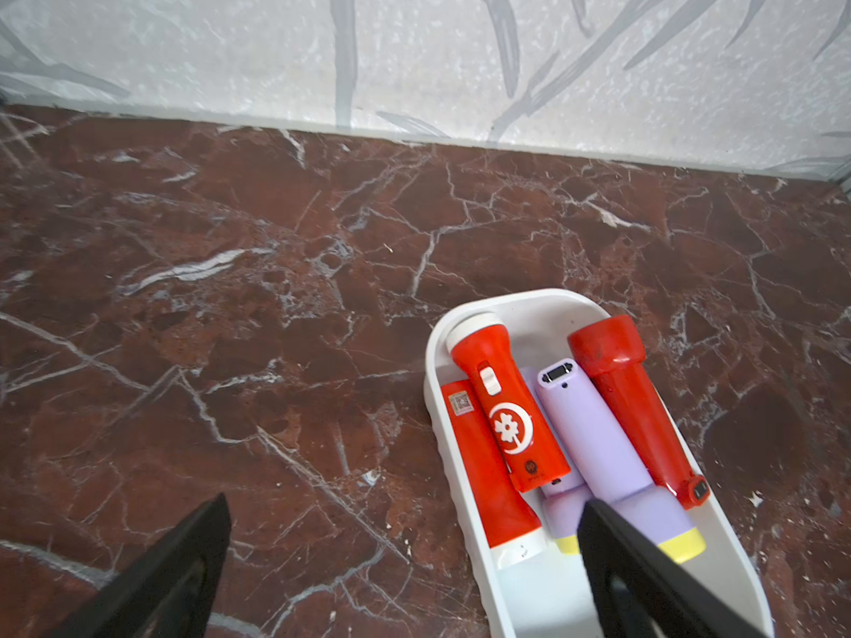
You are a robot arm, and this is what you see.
- Distance from the end of the fingers to the marble at (x=169, y=296), please. Give it in cm.
- Something like 29.9 centimetres.
- Compute the lateral displacement of the white tray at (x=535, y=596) from the center of the fingertips. Give it in cm.
- Something like 9.2 centimetres right.
- From the fingertips, how far forward (along the gripper axis) is the white tray, in cm?
- 7.8 centimetres more.
- up or down, end-effector frame, gripper line to the white tray, how far
Give it in cm.
- Approximately 18.9 centimetres down.
